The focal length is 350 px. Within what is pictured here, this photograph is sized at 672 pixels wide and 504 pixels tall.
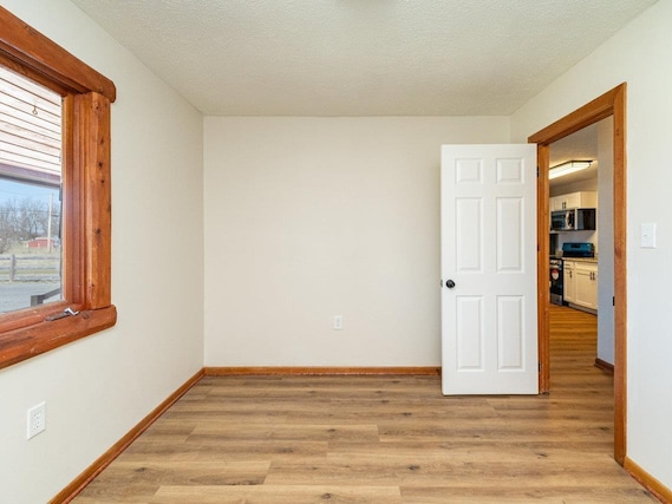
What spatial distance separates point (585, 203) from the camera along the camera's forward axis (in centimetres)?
656

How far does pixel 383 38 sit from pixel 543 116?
153 cm

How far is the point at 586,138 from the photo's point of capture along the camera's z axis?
4.21m

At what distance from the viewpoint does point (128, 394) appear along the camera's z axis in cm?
211

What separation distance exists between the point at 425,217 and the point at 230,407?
90.9 inches

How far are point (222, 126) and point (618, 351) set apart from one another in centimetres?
338

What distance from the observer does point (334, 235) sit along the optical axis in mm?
3266

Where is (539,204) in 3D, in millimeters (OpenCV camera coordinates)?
(1621, -379, 2867)

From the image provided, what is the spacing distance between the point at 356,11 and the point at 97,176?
1598mm

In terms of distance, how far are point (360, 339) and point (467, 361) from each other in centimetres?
93

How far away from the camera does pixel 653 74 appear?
71.0 inches

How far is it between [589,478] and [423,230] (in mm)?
2039

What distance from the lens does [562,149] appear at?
4.65 metres

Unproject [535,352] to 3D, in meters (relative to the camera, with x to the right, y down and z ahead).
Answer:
(1.60, 0.81, 2.87)

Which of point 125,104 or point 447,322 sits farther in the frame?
point 447,322

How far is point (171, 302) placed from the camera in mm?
2642

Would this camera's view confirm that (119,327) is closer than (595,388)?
Yes

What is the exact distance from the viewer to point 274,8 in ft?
5.72

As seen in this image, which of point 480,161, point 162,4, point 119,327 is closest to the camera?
point 162,4

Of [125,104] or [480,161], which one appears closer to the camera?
[125,104]

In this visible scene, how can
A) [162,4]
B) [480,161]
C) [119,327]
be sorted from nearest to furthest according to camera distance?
[162,4]
[119,327]
[480,161]

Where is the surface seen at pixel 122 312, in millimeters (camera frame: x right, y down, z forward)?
(-1293, 363, 2048)

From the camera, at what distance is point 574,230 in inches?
265
